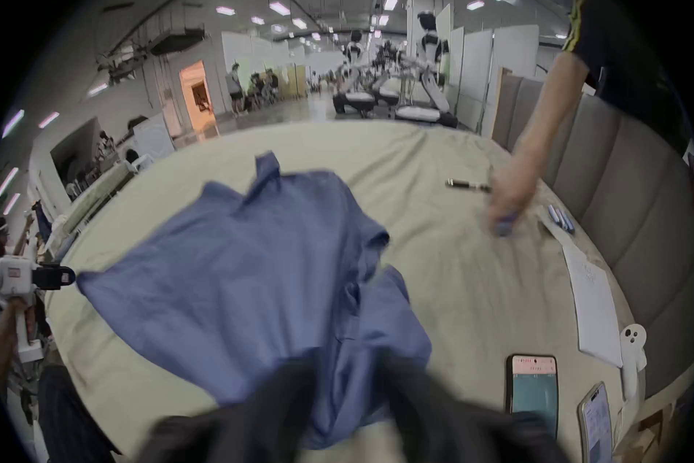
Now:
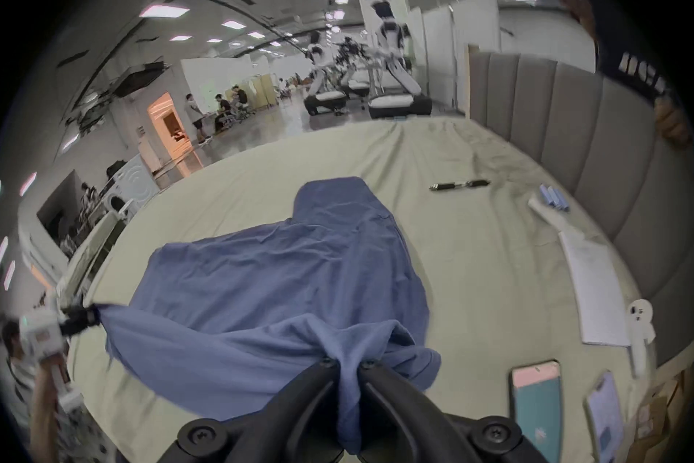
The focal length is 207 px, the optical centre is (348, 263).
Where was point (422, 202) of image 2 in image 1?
[436, 193]
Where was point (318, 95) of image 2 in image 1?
[348, 93]
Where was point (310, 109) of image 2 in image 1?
[337, 106]
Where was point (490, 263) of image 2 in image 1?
[496, 254]
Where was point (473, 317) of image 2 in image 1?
[476, 298]
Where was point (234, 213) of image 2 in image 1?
[249, 172]
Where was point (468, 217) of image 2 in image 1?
[478, 213]
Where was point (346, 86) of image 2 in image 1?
[377, 92]
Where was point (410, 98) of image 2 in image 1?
[437, 113]
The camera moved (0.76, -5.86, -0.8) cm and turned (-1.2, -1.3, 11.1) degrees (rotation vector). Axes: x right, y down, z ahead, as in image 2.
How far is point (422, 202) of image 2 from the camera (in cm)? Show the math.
Match in image 1: (436, 193)
Lens distortion: too large to triangulate
Estimated depth ≈ 35.1 cm
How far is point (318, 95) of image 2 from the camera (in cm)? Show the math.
Match in image 1: (348, 93)
Lens distortion: too large to triangulate
Estimated depth ≈ 272.2 cm
